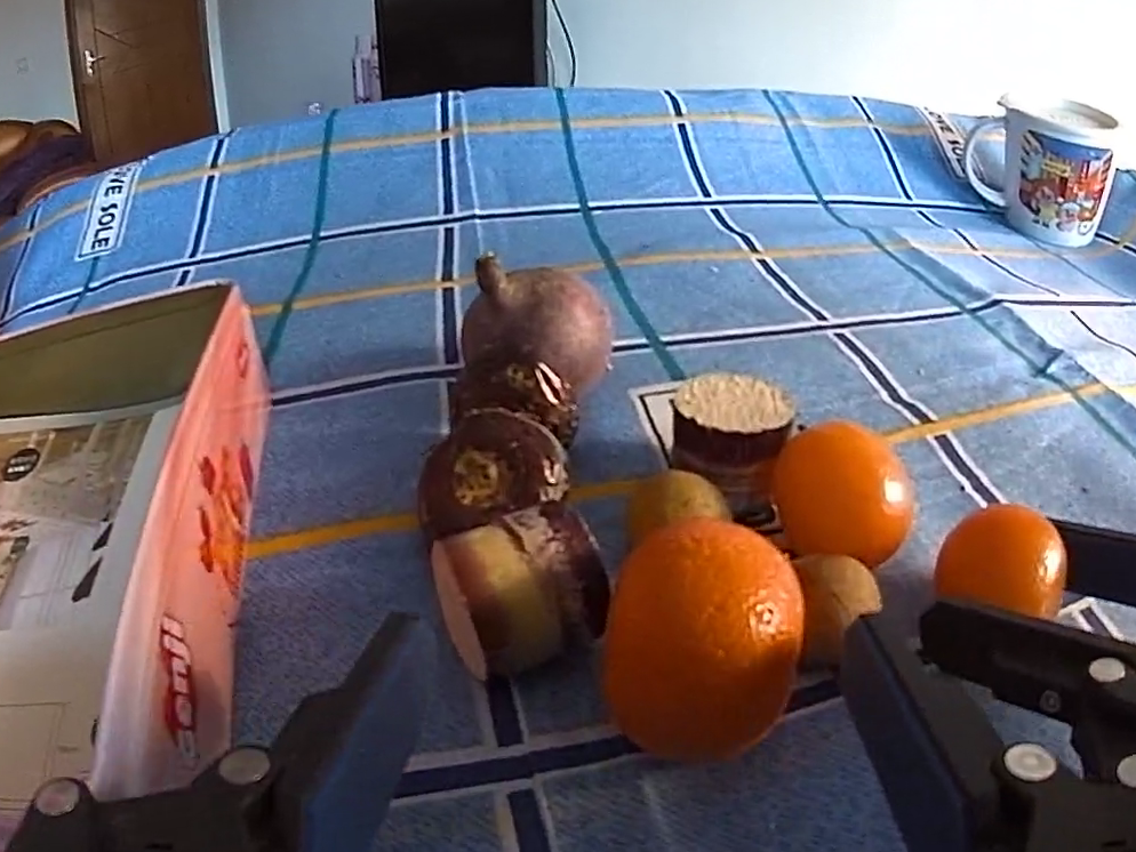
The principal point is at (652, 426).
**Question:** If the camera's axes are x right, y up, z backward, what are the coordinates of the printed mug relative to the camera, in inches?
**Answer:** (11.3, 8.0, -15.0)

